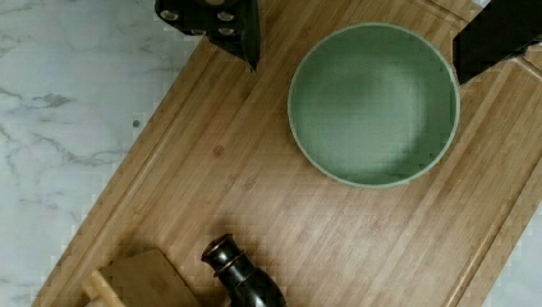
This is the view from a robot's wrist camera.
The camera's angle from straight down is 7 degrees.
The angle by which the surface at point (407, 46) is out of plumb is 14 degrees.
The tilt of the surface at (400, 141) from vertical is 76 degrees.
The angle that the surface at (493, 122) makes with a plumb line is 89 degrees.
